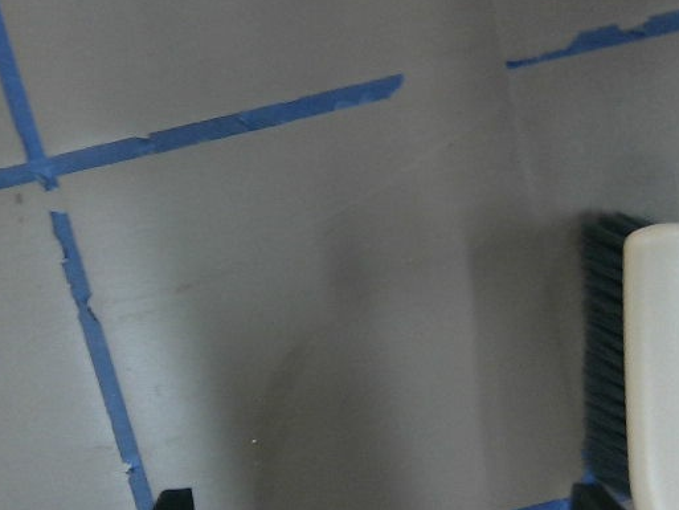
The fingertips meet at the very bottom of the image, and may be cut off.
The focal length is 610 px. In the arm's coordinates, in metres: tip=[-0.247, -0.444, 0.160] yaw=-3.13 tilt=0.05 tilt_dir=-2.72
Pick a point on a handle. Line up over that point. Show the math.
Handle: at (666, 256)
Spot straight below the gripper: (342, 363)
Error right in the picture: about 0.140 m
Error up in the picture: about 0.055 m
Picture right, in the arm's axes = (cos(yaw), sin(yaw)) = (cos(-3.13), sin(-3.13)) = (-1.000, -0.012)
Picture up, in the arm's axes = (-sin(yaw), cos(yaw)) = (0.012, -1.000)
Move = error right * picture right + error up * picture up = 0.140 * (-1.000, -0.012) + 0.055 * (0.012, -1.000) = (-0.139, -0.057) m
Target = tip + move = (-0.247, -0.444) + (-0.139, -0.057) = (-0.386, -0.501) m
Distance to move = sqrt((-0.139)^2 + (-0.057)^2) = 0.150 m
Lined up before the move (within 0.02 m)? 0.150 >= 0.02, so no
